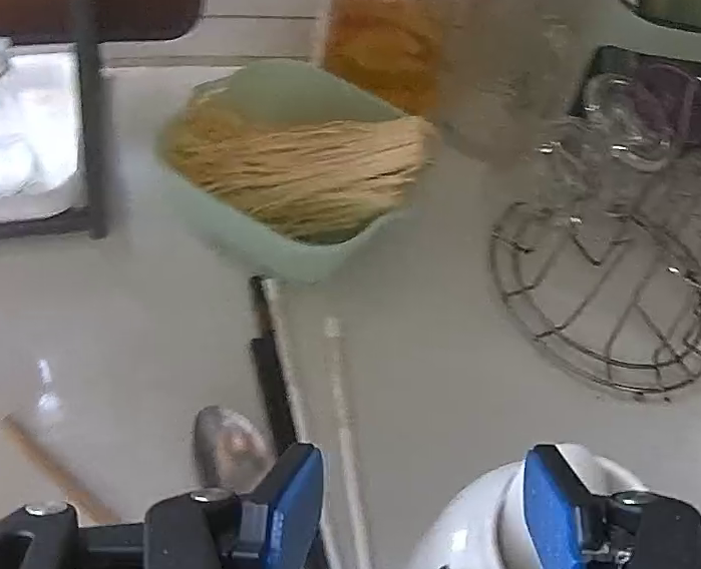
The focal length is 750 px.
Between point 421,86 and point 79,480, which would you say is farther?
point 421,86

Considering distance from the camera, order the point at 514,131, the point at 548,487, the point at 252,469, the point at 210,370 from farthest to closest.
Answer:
the point at 514,131 > the point at 210,370 > the point at 252,469 > the point at 548,487

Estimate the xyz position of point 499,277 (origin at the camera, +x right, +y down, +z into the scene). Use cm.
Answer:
(9.1, -0.4, 45.7)

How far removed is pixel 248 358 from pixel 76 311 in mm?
99

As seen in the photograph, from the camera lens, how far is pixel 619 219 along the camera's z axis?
511mm

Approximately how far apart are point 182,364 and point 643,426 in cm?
26.2

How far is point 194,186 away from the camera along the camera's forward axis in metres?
0.38

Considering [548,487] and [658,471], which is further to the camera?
[658,471]

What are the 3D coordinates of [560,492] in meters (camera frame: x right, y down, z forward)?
(0.033, 0.034, 0.115)

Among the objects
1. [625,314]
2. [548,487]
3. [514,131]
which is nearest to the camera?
[548,487]

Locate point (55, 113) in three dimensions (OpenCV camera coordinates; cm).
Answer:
(-20.1, -11.5, 47.5)

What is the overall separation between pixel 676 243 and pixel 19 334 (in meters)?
0.43

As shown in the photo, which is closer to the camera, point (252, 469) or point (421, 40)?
point (252, 469)

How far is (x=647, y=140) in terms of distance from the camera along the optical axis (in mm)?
386

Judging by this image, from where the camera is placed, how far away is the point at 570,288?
0.47 meters

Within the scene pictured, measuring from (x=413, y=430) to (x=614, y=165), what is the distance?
18.7cm

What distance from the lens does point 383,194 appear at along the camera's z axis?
1.274 ft

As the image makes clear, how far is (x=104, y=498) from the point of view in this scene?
33.3 cm

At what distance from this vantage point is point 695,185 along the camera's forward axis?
17.47 inches

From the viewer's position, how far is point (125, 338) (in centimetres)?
39.2

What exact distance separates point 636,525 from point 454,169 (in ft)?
1.44

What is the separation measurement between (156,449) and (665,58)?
1.344 ft

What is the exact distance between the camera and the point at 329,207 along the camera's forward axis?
40.2 cm
